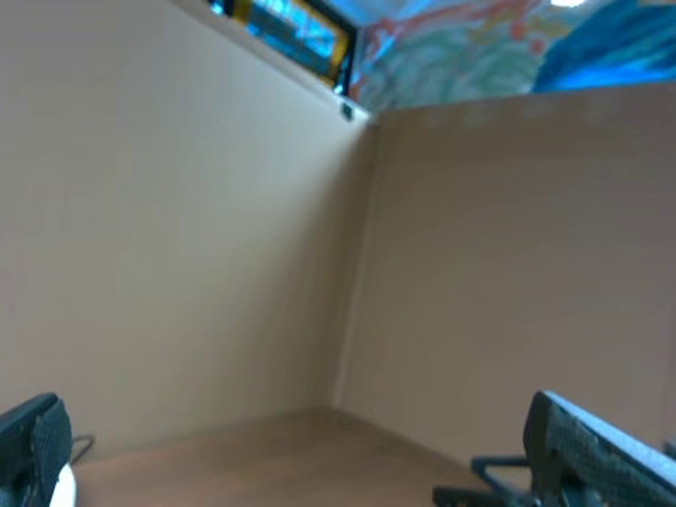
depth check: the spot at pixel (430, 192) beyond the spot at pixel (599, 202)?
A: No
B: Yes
B
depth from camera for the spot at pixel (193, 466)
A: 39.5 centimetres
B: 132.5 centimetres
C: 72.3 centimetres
C
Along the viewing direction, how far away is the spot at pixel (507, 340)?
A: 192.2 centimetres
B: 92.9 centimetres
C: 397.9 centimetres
B
